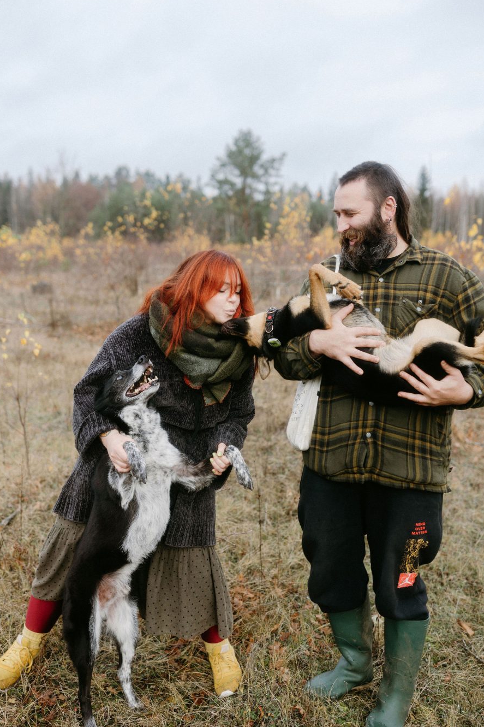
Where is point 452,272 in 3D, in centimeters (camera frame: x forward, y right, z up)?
(191, 88, 38)

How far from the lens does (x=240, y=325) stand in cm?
211

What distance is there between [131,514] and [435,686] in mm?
1827

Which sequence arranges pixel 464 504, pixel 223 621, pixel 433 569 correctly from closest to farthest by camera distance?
pixel 223 621 < pixel 433 569 < pixel 464 504

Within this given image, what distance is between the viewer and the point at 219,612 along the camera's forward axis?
2273mm

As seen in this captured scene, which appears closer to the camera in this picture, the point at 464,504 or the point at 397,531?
the point at 397,531

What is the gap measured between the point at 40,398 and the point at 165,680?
506cm

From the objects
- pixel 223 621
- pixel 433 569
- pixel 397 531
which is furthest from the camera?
pixel 433 569

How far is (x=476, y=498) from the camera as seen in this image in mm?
4412

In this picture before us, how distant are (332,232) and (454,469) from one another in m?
7.20

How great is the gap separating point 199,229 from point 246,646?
14.4 meters

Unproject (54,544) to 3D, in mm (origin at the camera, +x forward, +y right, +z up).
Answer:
(2186, -902, -873)

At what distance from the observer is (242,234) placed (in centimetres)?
2105

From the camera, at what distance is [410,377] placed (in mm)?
1815

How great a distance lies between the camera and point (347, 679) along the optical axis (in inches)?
89.0

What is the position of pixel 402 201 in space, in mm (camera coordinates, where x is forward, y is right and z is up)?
(2051, 719, 722)

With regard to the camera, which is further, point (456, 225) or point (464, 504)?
point (456, 225)

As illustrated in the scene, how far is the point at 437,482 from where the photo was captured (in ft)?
6.13

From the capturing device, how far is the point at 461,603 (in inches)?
119

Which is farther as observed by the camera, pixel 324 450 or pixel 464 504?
pixel 464 504

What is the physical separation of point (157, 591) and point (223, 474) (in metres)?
0.65

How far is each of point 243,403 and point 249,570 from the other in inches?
60.0

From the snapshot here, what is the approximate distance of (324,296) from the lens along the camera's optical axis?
2095 millimetres
